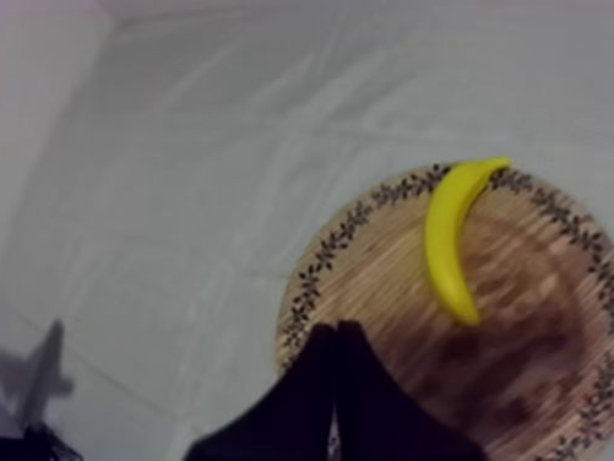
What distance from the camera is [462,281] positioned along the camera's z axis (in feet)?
1.16

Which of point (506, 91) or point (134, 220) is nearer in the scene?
point (506, 91)

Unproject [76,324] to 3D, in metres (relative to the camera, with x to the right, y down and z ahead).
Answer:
(-0.294, 0.117, 0.546)

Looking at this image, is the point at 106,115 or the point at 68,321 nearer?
the point at 68,321

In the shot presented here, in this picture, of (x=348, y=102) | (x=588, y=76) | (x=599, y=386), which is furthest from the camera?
(x=348, y=102)

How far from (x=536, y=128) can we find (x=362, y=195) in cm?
18.0

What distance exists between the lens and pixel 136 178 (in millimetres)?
592

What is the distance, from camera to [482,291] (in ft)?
1.22

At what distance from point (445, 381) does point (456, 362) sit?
1.8 cm

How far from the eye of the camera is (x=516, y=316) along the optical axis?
352 millimetres

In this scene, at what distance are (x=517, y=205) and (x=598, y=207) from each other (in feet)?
0.25

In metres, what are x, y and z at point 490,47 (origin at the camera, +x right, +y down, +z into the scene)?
(0.196, -0.201, 0.463)

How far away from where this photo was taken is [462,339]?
36.4cm

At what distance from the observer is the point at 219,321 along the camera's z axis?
0.46 metres

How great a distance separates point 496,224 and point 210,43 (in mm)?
482

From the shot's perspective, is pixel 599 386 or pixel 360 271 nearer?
pixel 599 386

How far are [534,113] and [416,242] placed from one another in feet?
0.58

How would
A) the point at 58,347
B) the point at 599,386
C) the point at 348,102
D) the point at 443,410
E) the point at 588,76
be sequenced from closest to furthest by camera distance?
the point at 599,386
the point at 443,410
the point at 588,76
the point at 348,102
the point at 58,347

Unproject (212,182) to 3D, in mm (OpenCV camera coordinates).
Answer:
(-108, -55, 534)

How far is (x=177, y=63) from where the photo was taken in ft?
2.16

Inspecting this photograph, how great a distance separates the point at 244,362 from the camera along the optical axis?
436 millimetres

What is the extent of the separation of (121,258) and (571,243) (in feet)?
1.60

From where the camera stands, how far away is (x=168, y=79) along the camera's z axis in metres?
0.65
